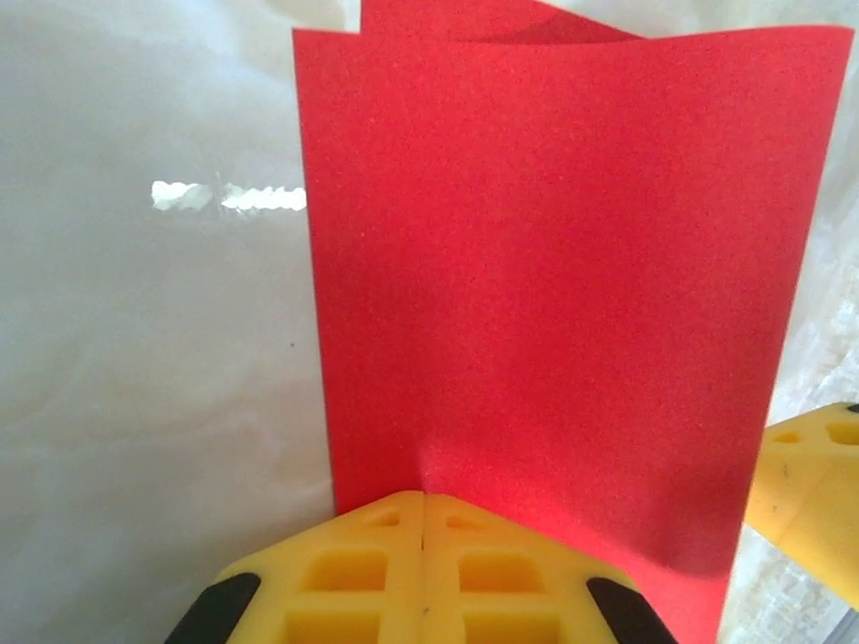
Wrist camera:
1. Give the distance from the end effector fingertips to the paper located at [550, 295].
Options: 2 cm | 3 cm | 5 cm
5 cm
